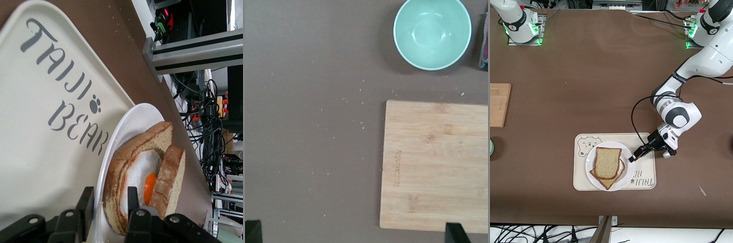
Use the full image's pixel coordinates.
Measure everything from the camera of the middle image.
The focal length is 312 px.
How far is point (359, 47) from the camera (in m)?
0.533
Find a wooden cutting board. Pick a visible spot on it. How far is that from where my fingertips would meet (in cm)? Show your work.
Where the fingertips would meet: at (356, 229), depth ≈ 16.4 cm
Wooden cutting board: at (455, 172), depth ≈ 55.3 cm
Forward = object depth − fingertip depth = 55.3 − 16.4 = 38.9 cm
Right of the fingertips ≈ 15.1 cm
Down from the fingertips ≈ 4.0 cm
Total distance = √(forward² + right² + down²) = √(38.9² + 15.1² + 4.0²) = 41.9 cm
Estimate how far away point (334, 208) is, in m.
0.582
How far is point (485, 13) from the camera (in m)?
0.518
